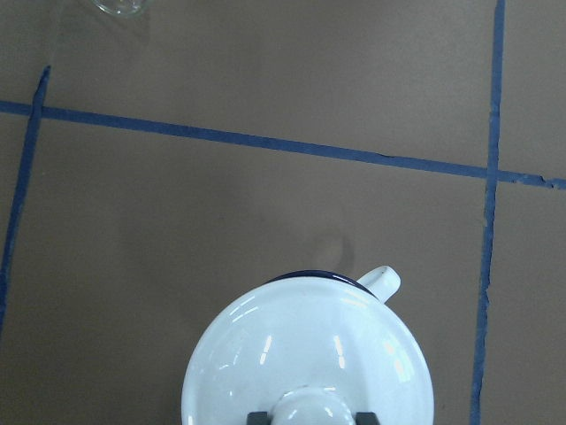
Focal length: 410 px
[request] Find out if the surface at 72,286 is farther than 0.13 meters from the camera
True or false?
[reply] True.
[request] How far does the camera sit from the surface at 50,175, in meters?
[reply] Its depth is about 0.34 meters.
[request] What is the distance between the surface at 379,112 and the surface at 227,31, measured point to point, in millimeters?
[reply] Approximately 152 millimeters.
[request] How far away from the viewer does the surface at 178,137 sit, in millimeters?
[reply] Somewhere near 350 millimeters.
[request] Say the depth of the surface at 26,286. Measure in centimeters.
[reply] The depth is 33 centimeters.
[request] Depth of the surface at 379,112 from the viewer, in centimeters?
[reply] Roughly 36 centimeters.
